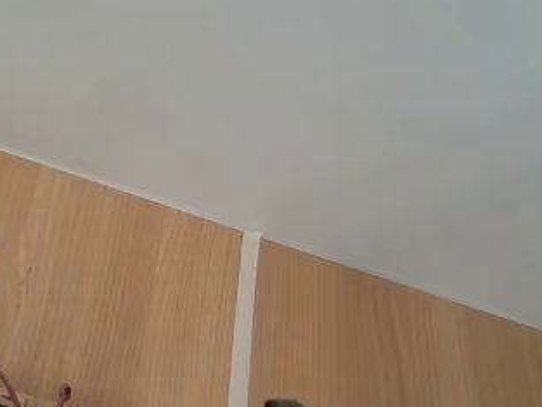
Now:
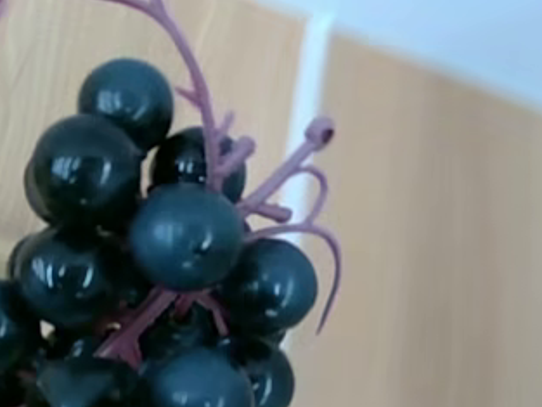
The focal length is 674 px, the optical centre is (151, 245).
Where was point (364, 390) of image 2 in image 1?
out of view
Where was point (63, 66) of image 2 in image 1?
[60, 267]
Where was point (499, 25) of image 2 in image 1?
[384, 229]
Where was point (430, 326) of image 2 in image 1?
out of view
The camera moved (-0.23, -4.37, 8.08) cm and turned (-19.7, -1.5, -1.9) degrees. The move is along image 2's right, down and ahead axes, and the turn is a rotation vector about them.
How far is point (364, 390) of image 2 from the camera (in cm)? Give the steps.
In image 1: out of view, so can't triangulate
Estimated depth ≈ 30.9 cm
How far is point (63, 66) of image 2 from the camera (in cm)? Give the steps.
In image 1: (60, 267)
Lens distortion: small
Without the rotation = (60, 267) rotated by (19.7, 1.5, 1.9) degrees = (77, 26)
Disparity in y = 26 - 66 = -40 px
Pixels from centre = 26 - 245 = -219 px
Depth = (focal length · move down - pixels from centre · move ahead) / disparity = (674 · (-4.37) - (-219) · 8.08) / (-40) = (-2945.38 - (-1769.52)) / (-40) = -1175.86 / (-40) = 29.4 cm
